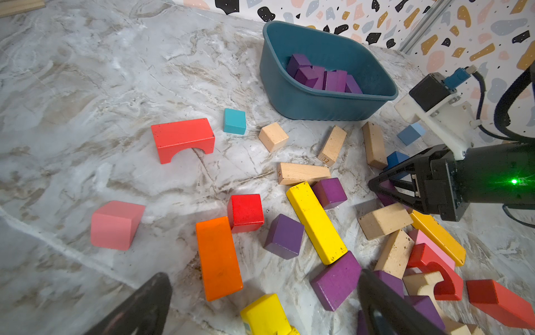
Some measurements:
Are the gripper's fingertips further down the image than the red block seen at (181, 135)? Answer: Yes.
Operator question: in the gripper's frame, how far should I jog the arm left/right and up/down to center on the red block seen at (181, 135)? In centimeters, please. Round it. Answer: left by 9 and up by 3
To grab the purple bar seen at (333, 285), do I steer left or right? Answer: right
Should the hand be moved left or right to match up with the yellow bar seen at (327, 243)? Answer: right
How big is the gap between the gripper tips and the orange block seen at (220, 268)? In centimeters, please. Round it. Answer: 7
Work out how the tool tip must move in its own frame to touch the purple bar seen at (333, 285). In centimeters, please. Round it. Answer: right by 7, down by 9 and forward by 6
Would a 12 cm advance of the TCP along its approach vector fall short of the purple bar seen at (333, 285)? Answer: No.
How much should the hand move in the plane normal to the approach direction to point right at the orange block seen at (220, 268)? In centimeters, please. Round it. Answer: left by 4 and down by 4
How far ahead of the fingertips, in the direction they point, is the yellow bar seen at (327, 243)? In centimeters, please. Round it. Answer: 9
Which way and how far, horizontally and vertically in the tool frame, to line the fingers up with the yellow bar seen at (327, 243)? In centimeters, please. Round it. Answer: right by 7 and down by 7
